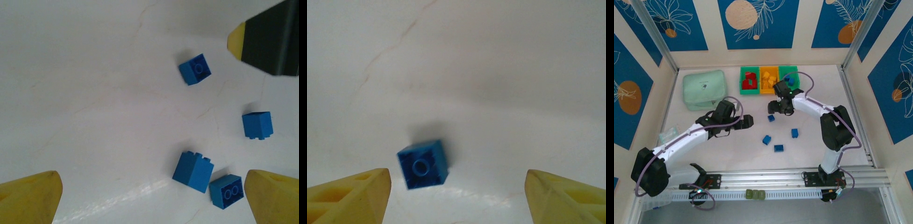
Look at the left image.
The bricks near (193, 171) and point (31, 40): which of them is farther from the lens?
the bricks near (193, 171)
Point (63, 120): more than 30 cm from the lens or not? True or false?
false
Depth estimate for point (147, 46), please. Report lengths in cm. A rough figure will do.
~24 cm
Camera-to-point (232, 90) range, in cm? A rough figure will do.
~31 cm
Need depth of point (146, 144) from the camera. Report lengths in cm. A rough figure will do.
~23 cm
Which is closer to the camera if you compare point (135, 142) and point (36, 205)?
point (36, 205)
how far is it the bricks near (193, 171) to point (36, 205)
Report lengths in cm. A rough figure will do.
~18 cm
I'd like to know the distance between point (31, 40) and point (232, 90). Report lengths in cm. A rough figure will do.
~29 cm
